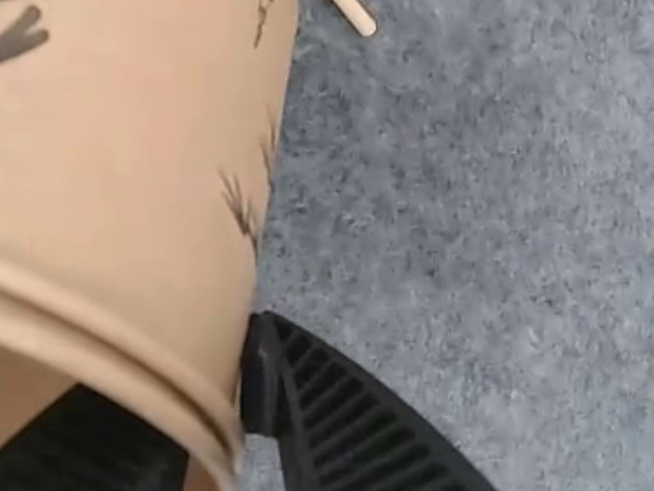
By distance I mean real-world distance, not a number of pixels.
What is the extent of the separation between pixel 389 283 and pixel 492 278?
4.2 cm

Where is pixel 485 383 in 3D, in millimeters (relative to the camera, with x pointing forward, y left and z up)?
(295, -58, -51)

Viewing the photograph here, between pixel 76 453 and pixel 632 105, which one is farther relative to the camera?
pixel 632 105

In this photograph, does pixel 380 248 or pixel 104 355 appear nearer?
pixel 104 355

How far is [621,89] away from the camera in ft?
0.957

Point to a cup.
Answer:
(112, 117)

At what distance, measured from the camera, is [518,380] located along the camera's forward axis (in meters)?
0.301

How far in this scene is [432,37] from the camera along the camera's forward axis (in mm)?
255

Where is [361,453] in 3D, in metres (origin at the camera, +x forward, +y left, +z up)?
(0.099, -0.004, -0.026)

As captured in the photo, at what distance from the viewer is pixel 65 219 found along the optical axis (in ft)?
0.303

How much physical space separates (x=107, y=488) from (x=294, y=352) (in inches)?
1.45

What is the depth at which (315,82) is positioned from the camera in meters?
0.242

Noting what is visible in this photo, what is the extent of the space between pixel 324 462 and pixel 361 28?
171mm

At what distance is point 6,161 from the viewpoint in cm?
9.3

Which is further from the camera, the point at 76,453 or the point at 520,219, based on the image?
the point at 520,219

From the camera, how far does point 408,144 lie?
0.260 meters

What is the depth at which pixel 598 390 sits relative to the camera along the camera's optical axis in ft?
1.049

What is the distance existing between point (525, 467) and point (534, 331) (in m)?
0.055
